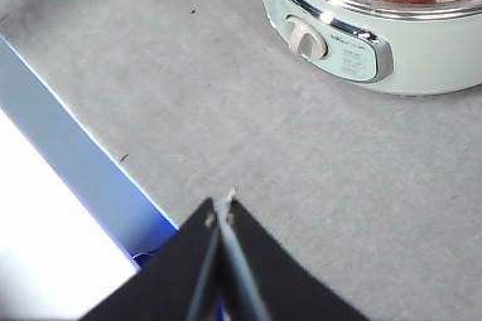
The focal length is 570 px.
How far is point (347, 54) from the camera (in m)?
0.40
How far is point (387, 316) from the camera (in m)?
0.41
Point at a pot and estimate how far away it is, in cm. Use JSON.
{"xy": [389, 29], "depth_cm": 36.8}
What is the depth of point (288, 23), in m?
0.42
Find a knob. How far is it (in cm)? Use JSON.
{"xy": [307, 42], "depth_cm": 41.6}
